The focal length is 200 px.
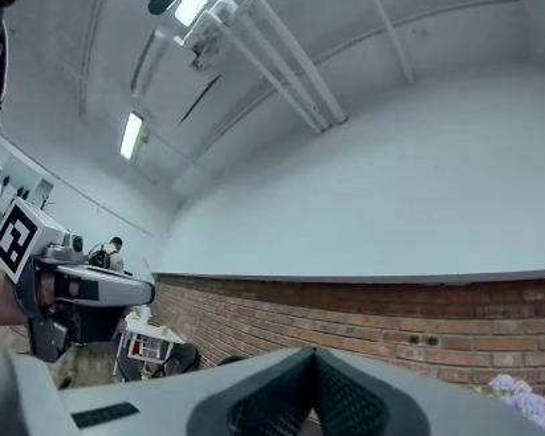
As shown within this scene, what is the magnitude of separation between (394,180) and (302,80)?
1.287m

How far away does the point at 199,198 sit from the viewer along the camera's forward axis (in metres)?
3.562

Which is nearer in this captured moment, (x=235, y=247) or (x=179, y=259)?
(x=235, y=247)

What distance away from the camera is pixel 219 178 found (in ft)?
10.818

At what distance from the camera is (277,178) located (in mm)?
1807

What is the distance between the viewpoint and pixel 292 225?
1279mm

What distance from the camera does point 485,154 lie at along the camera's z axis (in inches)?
23.77

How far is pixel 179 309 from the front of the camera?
2.190m

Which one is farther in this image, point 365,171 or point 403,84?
point 403,84

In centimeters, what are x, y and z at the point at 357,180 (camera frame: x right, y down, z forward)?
(48.2, -22.7, 109.5)

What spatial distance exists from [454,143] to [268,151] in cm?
191.0

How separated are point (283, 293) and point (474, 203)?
1111mm

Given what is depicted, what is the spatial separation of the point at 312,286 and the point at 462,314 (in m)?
0.749

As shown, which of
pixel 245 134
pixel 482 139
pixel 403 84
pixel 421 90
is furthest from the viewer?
pixel 245 134

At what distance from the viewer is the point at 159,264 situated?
344.3 cm

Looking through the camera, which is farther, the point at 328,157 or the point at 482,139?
the point at 328,157

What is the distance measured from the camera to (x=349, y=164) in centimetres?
123.1

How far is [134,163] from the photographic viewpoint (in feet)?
12.531

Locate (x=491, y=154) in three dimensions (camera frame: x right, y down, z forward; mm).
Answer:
(965, -348, 582)

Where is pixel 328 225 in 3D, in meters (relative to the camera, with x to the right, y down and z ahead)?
(0.301, 0.039, 1.060)

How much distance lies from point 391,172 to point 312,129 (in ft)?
3.942

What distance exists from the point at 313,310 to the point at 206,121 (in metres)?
2.598

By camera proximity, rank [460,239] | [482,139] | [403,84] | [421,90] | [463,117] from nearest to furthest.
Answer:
[460,239] < [482,139] < [463,117] < [421,90] < [403,84]
